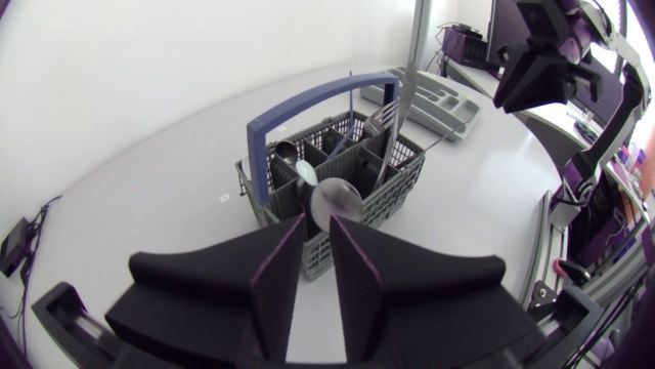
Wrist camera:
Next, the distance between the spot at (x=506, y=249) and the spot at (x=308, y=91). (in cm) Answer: 41.6cm
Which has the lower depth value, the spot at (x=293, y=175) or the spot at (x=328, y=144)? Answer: The spot at (x=293, y=175)
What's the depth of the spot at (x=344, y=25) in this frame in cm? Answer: 86.0cm
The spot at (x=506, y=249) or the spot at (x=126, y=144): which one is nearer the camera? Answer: The spot at (x=506, y=249)
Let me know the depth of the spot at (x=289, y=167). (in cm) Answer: 29.1cm
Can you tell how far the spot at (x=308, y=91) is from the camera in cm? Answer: 21.1cm
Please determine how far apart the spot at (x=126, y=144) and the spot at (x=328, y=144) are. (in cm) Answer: 59.9cm
